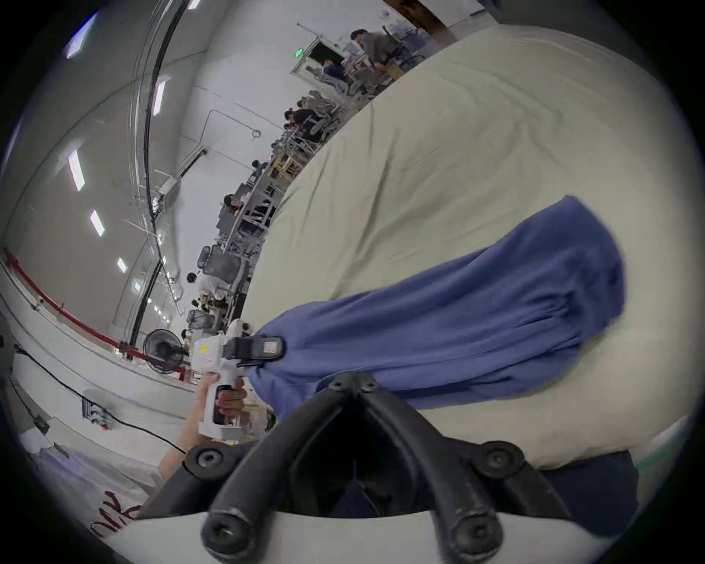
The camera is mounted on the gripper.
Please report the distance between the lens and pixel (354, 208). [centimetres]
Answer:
50.0 centimetres.
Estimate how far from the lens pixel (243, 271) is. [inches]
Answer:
Its depth is about 109.7 inches.
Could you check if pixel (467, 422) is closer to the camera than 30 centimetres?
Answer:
yes
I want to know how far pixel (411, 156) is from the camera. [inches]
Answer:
It's roughly 15.5 inches from the lens.
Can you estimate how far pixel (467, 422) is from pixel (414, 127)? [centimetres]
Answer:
That's roughly 60.7 centimetres.
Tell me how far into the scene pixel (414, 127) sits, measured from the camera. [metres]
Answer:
About 0.429 metres from the camera.
